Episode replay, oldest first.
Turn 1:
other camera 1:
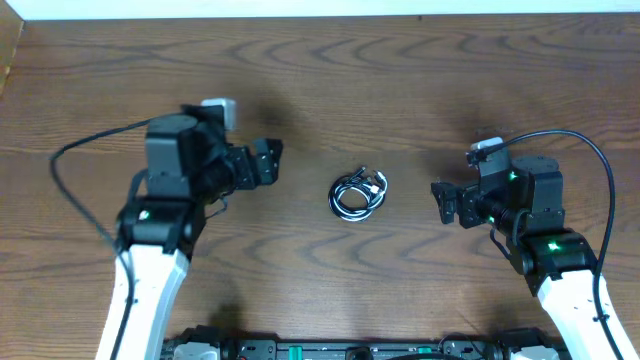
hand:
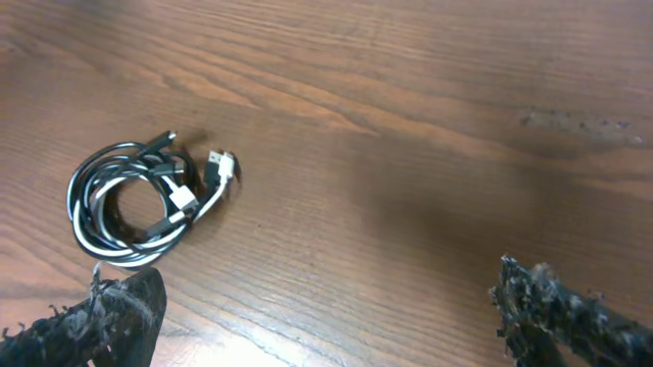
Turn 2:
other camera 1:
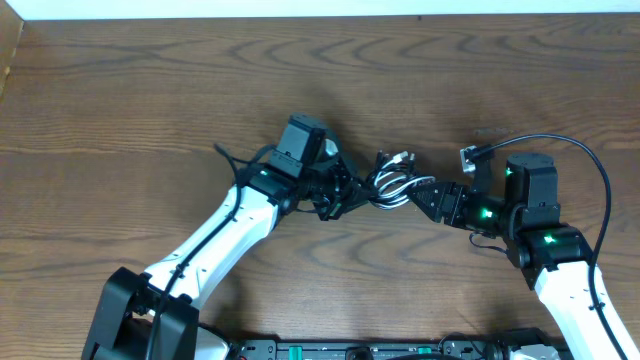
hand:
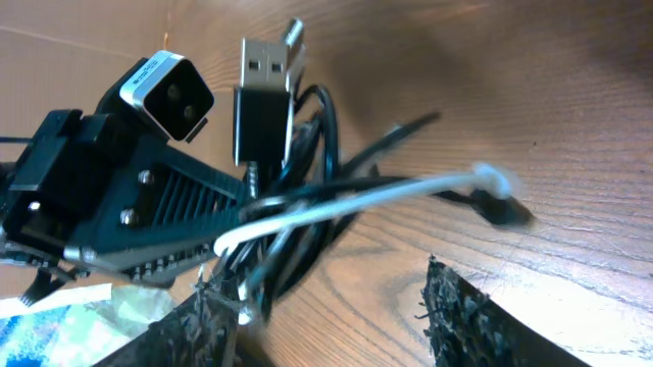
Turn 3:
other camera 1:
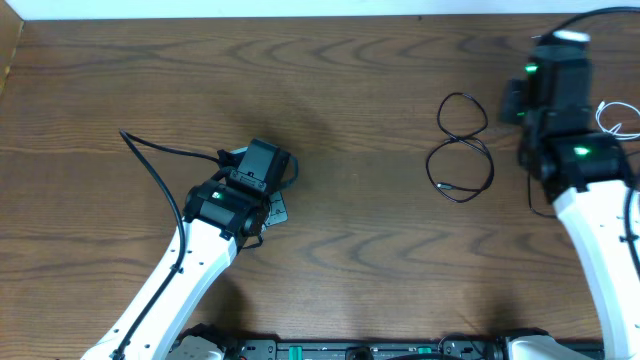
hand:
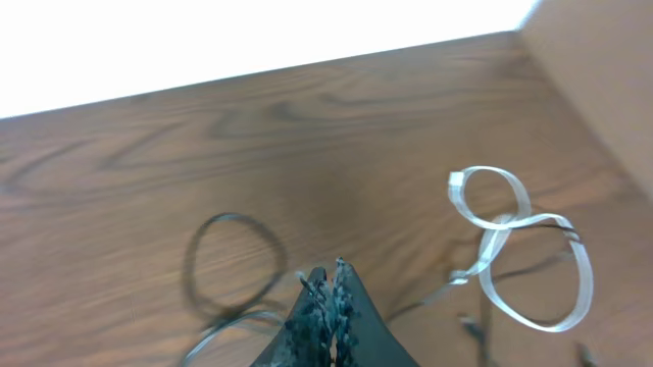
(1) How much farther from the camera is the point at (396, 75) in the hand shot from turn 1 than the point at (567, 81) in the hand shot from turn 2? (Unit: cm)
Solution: 9.0cm
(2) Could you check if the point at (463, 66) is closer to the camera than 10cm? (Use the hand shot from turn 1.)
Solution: no
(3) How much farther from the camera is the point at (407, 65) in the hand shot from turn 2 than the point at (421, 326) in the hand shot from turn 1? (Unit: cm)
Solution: 5.6cm
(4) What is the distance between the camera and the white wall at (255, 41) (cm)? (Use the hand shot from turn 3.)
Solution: 44.8cm
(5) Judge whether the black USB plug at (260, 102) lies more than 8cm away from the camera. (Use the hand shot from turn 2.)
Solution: yes
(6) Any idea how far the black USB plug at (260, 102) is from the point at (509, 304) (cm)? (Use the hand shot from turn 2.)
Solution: 19.0cm
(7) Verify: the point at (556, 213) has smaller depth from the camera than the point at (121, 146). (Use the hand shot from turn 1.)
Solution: yes
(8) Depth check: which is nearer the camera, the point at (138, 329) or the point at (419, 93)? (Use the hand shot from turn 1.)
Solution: the point at (138, 329)
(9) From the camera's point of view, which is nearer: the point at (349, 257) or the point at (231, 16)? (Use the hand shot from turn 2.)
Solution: the point at (349, 257)
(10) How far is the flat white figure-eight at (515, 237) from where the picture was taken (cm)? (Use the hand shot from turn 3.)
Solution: 42.4cm
